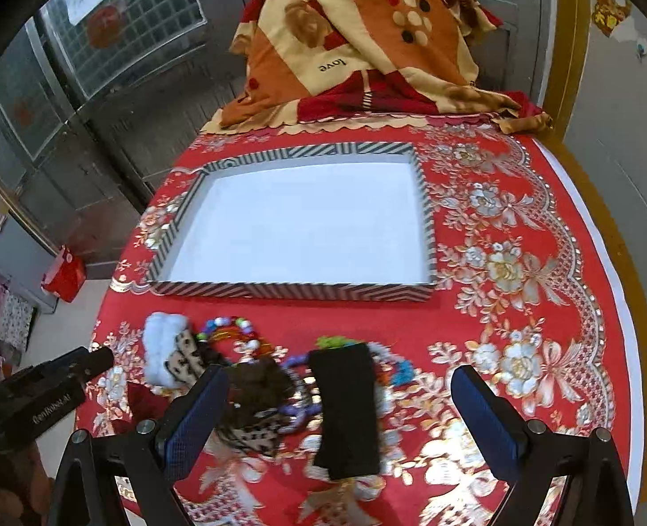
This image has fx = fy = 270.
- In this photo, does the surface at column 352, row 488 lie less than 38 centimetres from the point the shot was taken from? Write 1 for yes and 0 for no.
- 1
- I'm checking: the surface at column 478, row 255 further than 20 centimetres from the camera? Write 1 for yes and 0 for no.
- 1
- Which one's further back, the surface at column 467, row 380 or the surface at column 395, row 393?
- the surface at column 395, row 393
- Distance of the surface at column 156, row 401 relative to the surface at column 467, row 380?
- 28.5 centimetres
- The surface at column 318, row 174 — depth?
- 38.3 centimetres
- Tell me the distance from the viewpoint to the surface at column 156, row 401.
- 22.1 centimetres
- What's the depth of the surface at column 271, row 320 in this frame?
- 27.0 centimetres
